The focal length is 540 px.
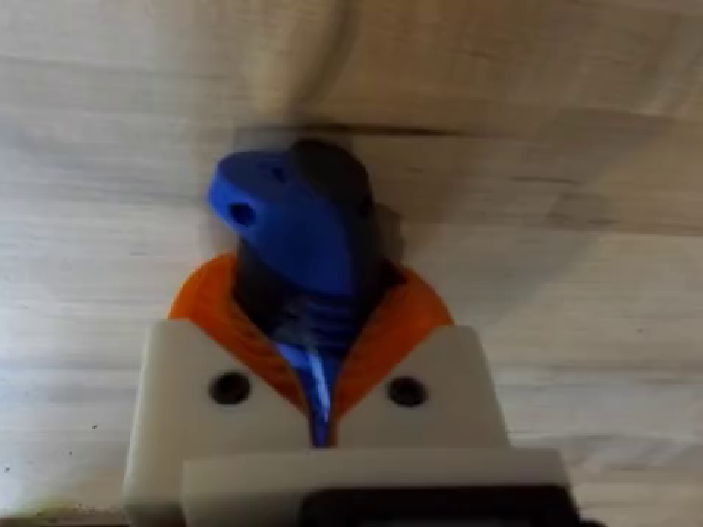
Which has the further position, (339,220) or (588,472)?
(588,472)

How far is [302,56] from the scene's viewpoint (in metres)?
0.146

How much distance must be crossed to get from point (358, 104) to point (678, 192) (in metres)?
0.122

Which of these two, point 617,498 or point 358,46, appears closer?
point 358,46

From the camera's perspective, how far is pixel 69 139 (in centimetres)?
15.1

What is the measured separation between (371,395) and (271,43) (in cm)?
9.7

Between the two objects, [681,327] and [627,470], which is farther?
[627,470]

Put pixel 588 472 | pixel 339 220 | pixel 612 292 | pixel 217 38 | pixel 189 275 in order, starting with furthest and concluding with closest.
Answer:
pixel 588 472
pixel 612 292
pixel 189 275
pixel 339 220
pixel 217 38

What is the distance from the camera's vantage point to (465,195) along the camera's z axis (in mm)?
185

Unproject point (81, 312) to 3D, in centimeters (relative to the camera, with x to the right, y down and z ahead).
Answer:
(-10.1, 1.8, 19.5)

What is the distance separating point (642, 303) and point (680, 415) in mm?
103

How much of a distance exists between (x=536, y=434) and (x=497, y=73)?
20.6cm

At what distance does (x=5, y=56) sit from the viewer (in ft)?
0.439

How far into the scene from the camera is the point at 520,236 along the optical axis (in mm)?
201

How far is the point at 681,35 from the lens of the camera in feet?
0.522

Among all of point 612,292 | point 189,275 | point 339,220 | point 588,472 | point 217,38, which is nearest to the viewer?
point 217,38

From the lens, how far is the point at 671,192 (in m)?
0.197

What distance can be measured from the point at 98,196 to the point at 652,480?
1.169 feet

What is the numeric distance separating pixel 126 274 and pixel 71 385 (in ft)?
0.231

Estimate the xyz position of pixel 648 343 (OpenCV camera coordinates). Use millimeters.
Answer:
(134, 36, 254)

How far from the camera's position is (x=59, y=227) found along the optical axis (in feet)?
0.557

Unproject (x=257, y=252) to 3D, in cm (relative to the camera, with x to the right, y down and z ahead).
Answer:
(-3.0, -0.4, 17.0)

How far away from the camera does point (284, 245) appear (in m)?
0.168
